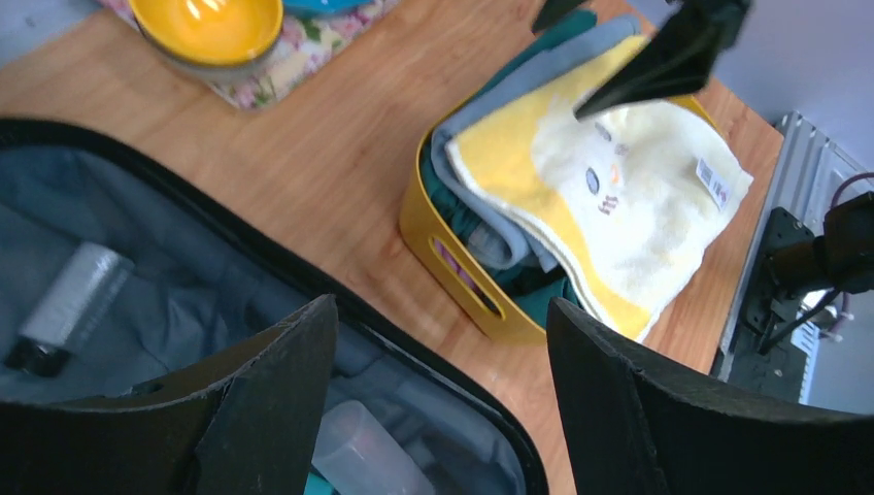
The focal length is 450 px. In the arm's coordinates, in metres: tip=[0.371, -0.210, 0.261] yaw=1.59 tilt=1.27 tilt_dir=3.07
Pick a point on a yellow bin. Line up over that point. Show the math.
Yellow bin: pixel (502, 320)
Going straight down, the gripper lands at: (376, 360)
Offset right in the picture ~ 0.098 m
Offset up in the picture ~ 0.038 m
Picture right, in the arm's axes = (cos(yaw), sin(yaw)) = (cos(1.59), sin(1.59)) = (-0.019, 1.000)
Picture up, in the arm's axes = (-sin(yaw), cos(yaw)) = (-1.000, -0.019)
Move = offset right * picture right + offset up * picture up = 0.098 * (-0.019, 1.000) + 0.038 * (-1.000, -0.019) = (-0.040, 0.097) m
New position = tip + move = (0.371, -0.210) + (-0.040, 0.097) = (0.331, -0.113) m
Distance to move = sqrt((-0.040)**2 + 0.097**2) = 0.105 m
Lined up to begin with (within 0.02 m)? 0.105 >= 0.02, so no
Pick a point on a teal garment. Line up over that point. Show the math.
Teal garment: pixel (532, 286)
Going straight down, the gripper lands at: (376, 360)
Offset right in the picture ~ 0.107 m
Offset up in the picture ~ 0.056 m
Picture right, in the arm's axes = (cos(yaw), sin(yaw)) = (cos(1.59), sin(1.59)) = (-0.019, 1.000)
Picture up, in the arm's axes = (-sin(yaw), cos(yaw)) = (-1.000, -0.019)
Move = offset right * picture right + offset up * picture up = 0.107 * (-0.019, 1.000) + 0.056 * (-1.000, -0.019) = (-0.058, 0.106) m
New position = tip + move = (0.371, -0.210) + (-0.058, 0.106) = (0.313, -0.104) m
Distance to move = sqrt((-0.058)**2 + 0.106**2) = 0.121 m
Lined up to begin with (within 0.02 m)? 0.121 >= 0.02, so no
